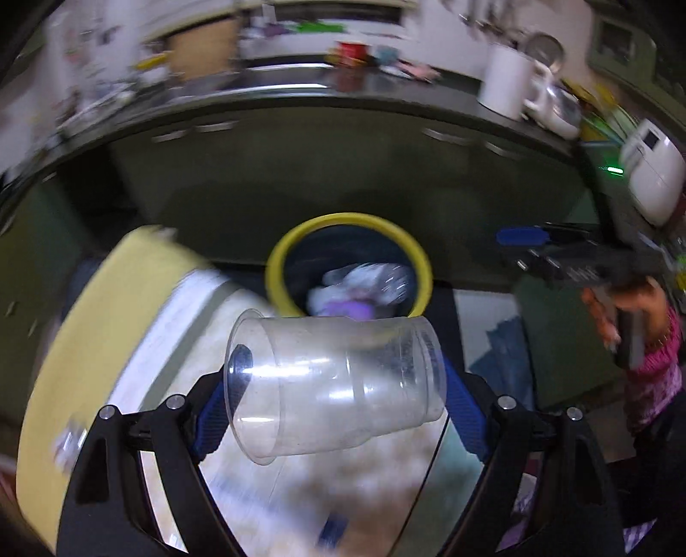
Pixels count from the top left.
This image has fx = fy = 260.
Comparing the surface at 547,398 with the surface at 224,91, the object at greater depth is the surface at 547,398.
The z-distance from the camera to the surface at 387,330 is 109 mm.
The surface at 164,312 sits 269 mm from the camera.
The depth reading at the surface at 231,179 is 747 mm.
